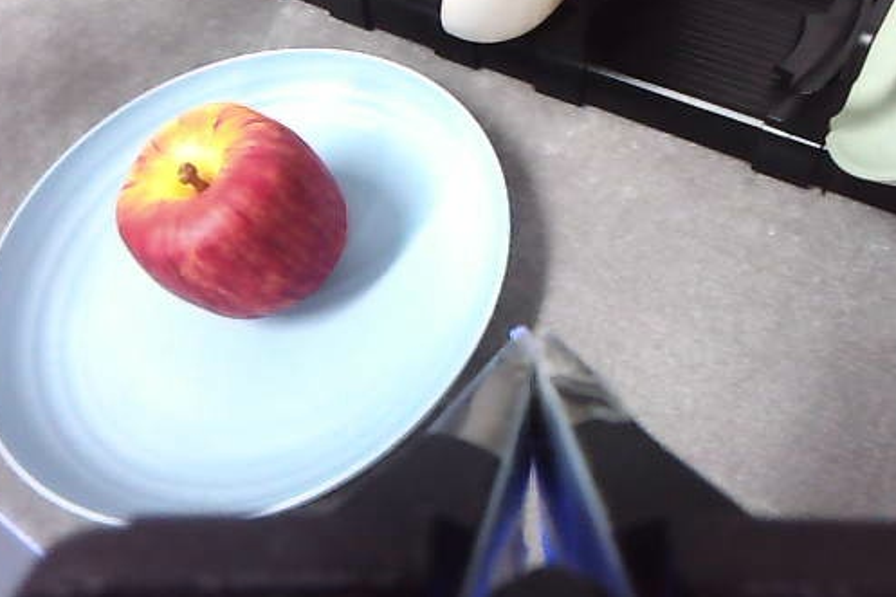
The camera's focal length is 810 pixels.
I'd like to know the width of the apple.
Answer: ~2.9 inches.
Please report the distance between the lens and the plate at [130, 401].
Answer: ~11.5 inches.
Taking depth into account, what's the distance between the apple at [229, 208] and the plate at [130, 401]?
Answer: ~3.6 inches.
